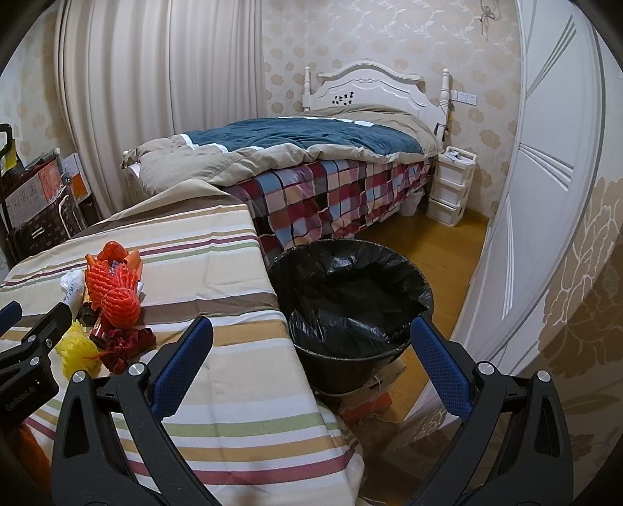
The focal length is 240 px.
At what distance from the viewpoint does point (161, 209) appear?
1.371 feet

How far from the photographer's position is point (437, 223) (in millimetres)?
1690

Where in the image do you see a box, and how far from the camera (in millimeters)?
(366, 401), 562 millimeters

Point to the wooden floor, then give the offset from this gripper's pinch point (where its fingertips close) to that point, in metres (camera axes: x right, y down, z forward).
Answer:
(432, 249), offset (0.772, -0.046, 1.281)

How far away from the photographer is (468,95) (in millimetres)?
1317

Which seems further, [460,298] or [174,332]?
[460,298]

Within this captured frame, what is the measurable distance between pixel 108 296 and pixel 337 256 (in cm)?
39.1

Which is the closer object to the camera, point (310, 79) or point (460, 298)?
point (460, 298)

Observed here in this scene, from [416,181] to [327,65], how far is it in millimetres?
1684

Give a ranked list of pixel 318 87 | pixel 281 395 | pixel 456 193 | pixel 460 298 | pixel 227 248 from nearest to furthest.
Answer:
pixel 281 395
pixel 227 248
pixel 460 298
pixel 456 193
pixel 318 87

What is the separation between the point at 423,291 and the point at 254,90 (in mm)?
2582

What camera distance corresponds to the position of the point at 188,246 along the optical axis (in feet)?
1.065

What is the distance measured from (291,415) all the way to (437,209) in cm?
186.1

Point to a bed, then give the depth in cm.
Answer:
[312, 164], 75.9 cm

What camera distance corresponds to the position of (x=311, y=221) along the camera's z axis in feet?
2.667

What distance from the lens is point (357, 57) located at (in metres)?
1.753

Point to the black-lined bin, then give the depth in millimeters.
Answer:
(351, 308), 457 millimeters

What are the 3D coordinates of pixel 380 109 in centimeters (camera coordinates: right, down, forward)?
(56.3, -117.6, 169.2)

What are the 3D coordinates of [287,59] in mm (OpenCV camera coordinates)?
(-285, -2195, 2095)

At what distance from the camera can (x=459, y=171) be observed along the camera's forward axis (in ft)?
4.669

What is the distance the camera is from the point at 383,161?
100.6cm
